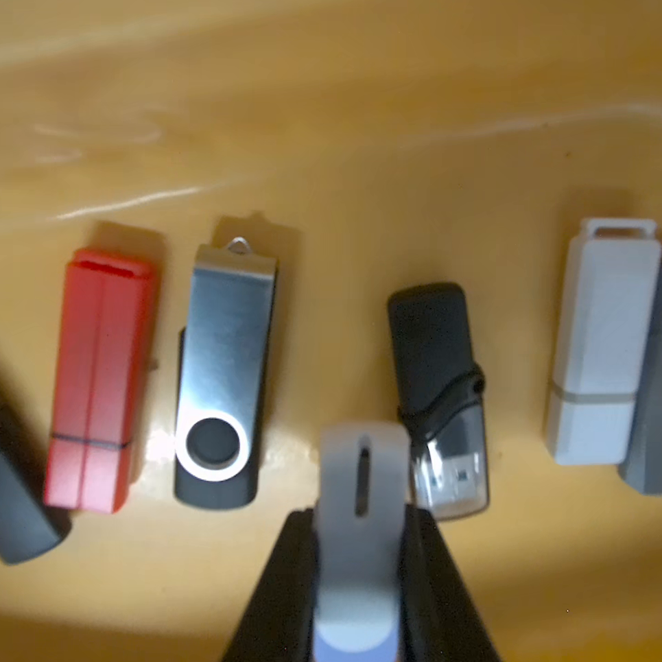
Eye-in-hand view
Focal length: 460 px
Guess the length of the usb flash drive @ [440, 361]. -> It measures roughly 5.4 centimeters.
Grasp planning: width of the usb flash drive @ [440, 361]? -> roughly 1.9 centimeters
i need the depth for the usb flash drive @ [440, 361] -> I'd say 10.3 centimeters.
